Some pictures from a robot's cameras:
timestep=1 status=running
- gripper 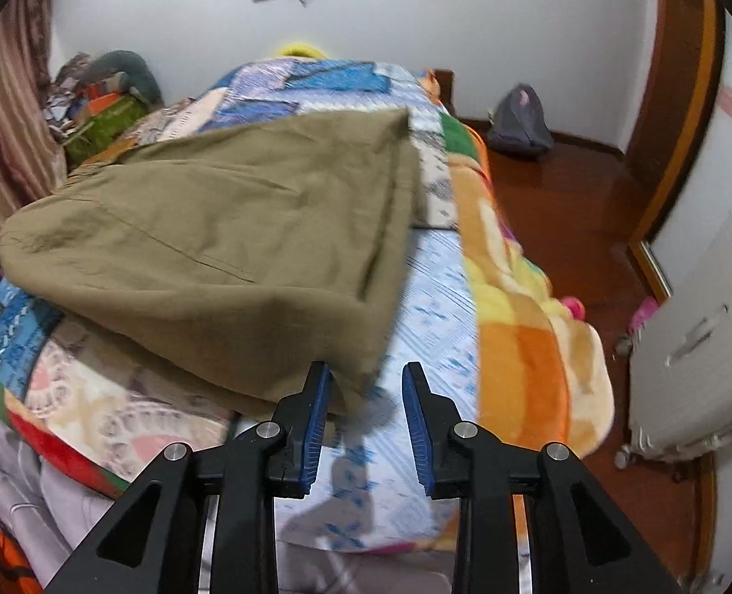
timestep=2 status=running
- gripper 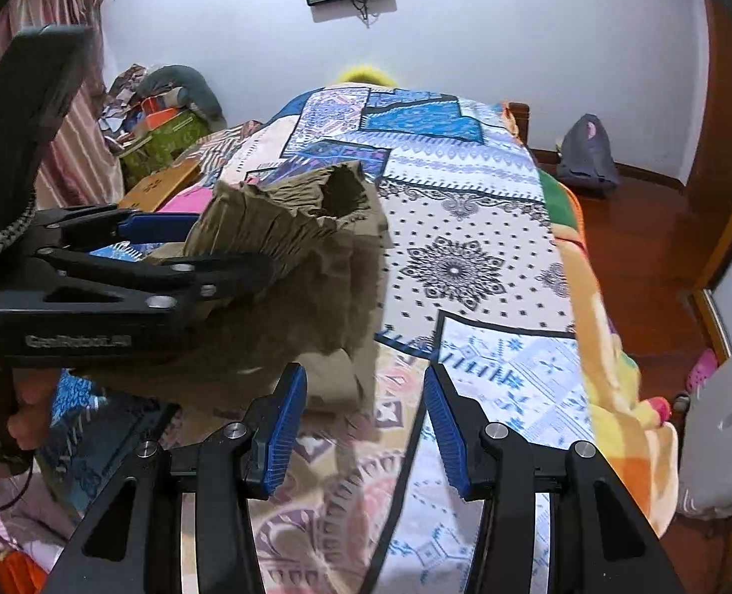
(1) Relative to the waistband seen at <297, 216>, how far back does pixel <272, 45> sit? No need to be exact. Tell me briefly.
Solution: The gap is 103 cm.
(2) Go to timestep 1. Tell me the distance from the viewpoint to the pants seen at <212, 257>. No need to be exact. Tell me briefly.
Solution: Depth: 18 cm.
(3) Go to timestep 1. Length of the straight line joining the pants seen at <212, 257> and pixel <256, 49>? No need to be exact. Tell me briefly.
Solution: About 166 cm apart.
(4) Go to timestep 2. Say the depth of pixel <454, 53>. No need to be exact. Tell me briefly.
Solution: It's roughly 110 cm from the lens.
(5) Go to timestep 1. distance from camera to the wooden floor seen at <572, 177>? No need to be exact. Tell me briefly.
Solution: That's 125 cm.
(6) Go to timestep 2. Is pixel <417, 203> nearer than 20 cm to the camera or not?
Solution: nope
